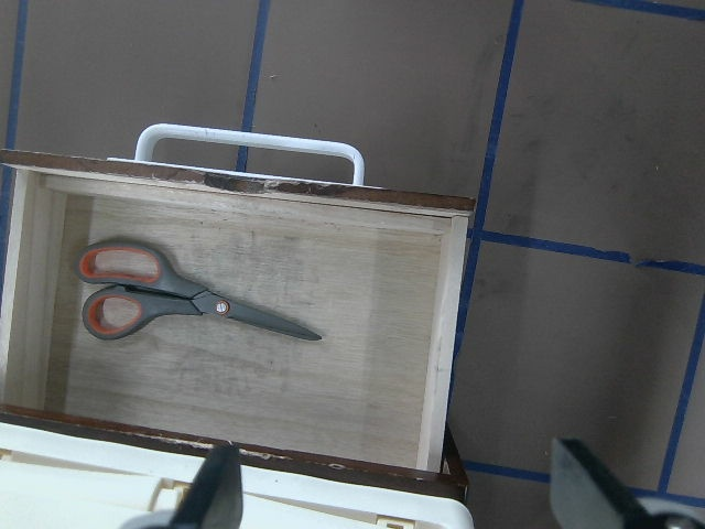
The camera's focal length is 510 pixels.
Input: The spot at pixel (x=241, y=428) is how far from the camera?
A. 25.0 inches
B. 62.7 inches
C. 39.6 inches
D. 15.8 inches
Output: D
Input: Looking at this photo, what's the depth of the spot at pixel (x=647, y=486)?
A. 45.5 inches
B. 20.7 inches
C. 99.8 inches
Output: B
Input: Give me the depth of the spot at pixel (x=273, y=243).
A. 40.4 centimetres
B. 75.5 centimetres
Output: A
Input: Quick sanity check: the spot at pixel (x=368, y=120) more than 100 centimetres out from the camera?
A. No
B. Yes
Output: A
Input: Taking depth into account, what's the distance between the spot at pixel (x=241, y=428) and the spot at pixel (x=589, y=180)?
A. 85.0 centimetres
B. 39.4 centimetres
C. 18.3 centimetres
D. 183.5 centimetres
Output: B
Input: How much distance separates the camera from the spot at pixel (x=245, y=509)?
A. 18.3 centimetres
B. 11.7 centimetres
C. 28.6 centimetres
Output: C
